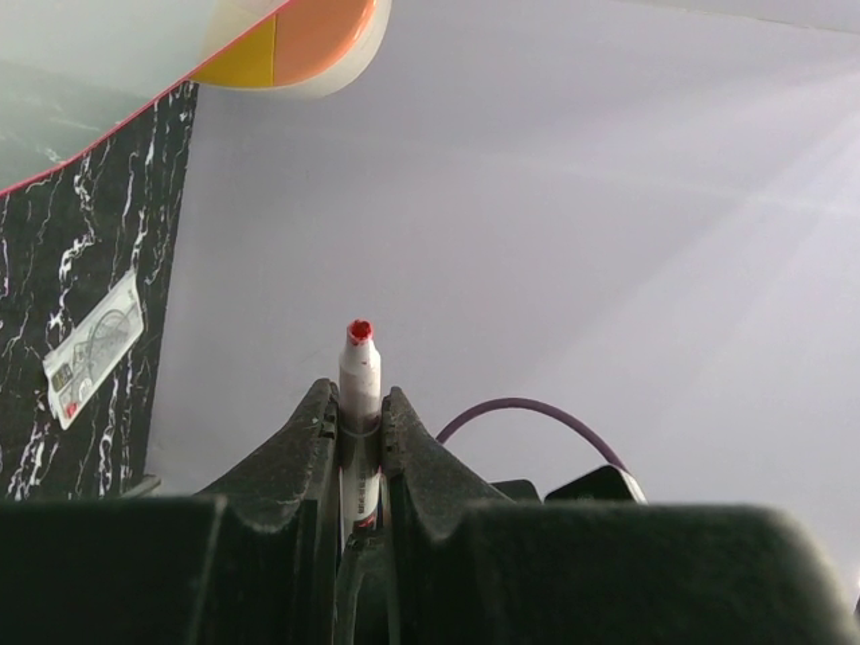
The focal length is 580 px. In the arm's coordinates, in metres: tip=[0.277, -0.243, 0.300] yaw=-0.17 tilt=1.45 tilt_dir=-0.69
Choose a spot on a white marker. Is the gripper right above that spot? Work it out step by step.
White marker: at (360, 390)
Where the gripper would land: left of the picture
Offset right in the picture: about -0.001 m
Offset up in the picture: about 0.037 m
Picture right, in the arm's axes = (cos(yaw), sin(yaw)) = (cos(-0.17), sin(-0.17)) = (0.986, -0.169)
Picture up, in the arm's axes = (-sin(yaw), cos(yaw)) = (0.169, 0.986)
Move = offset right * picture right + offset up * picture up = -0.001 * (0.986, -0.169) + 0.037 * (0.169, 0.986) = (0.005, 0.037) m
Target = tip + move = (0.277, -0.243) + (0.005, 0.037) = (0.282, -0.206) m
Length of the move = sqrt(0.005^2 + 0.037^2) = 0.037 m
Lined up (within 0.02 m)? 0.037 >= 0.02, so no
